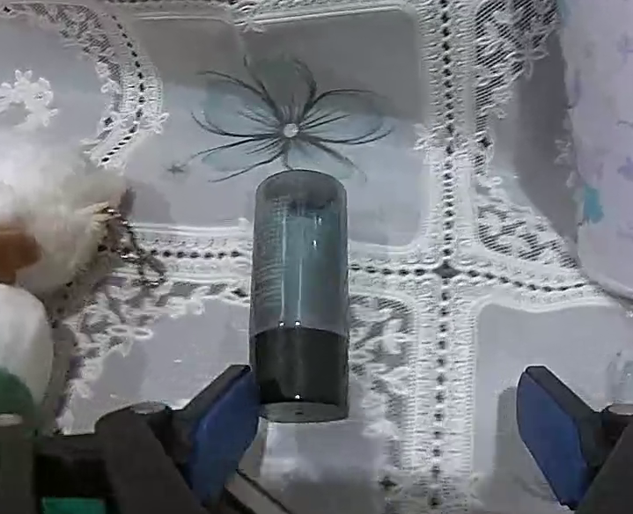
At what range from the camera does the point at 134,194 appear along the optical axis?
0.228 m

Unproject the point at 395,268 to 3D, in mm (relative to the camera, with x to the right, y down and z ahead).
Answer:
(25, 3, 204)

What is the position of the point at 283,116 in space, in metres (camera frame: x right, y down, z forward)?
(-0.013, -0.052, 0.242)

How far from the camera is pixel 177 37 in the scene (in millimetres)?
224

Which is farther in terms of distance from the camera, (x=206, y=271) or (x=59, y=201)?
(x=206, y=271)

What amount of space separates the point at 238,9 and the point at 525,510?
0.571 ft

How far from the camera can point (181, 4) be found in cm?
20.8

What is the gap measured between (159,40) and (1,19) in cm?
8.6

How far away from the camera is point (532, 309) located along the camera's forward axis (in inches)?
7.52

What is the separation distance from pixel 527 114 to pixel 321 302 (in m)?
0.099

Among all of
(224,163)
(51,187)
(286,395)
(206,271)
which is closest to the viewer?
(286,395)

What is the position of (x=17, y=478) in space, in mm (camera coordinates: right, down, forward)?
(-38, 28, 73)

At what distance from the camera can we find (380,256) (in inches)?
8.14

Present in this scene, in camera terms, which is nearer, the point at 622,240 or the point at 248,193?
the point at 622,240

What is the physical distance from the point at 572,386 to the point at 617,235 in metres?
0.045

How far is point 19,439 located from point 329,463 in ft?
0.345

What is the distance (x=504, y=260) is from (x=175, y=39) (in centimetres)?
13.9

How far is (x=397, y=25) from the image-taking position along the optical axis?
0.200m

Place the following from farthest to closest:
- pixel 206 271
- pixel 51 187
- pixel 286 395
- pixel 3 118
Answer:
pixel 3 118, pixel 206 271, pixel 51 187, pixel 286 395

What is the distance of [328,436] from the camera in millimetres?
176

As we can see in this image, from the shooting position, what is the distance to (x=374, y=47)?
208mm

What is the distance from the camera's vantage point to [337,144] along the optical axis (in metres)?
0.234

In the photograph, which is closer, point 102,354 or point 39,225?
point 39,225
